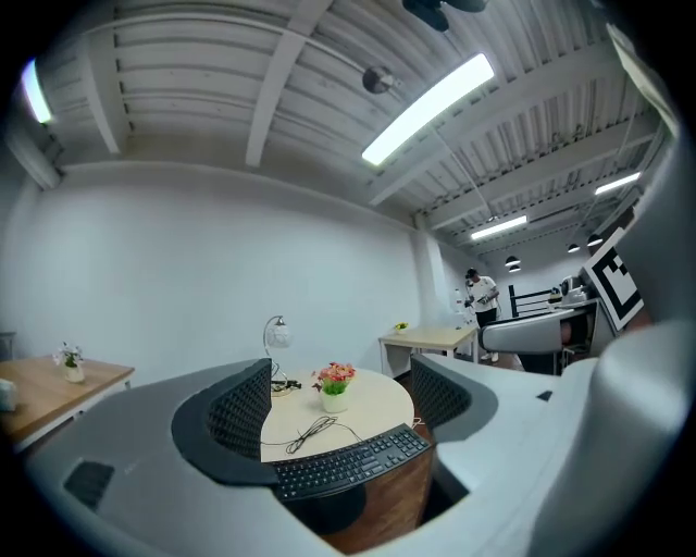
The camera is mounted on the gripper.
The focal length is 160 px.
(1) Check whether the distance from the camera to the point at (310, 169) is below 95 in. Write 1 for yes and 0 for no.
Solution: 1
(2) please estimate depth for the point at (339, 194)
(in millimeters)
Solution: 2076 mm
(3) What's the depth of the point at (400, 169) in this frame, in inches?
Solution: 71.4 in
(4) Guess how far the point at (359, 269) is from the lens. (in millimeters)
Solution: 2146 mm
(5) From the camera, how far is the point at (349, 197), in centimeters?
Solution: 216.9 cm
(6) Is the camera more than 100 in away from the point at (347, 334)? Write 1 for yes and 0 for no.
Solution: 0
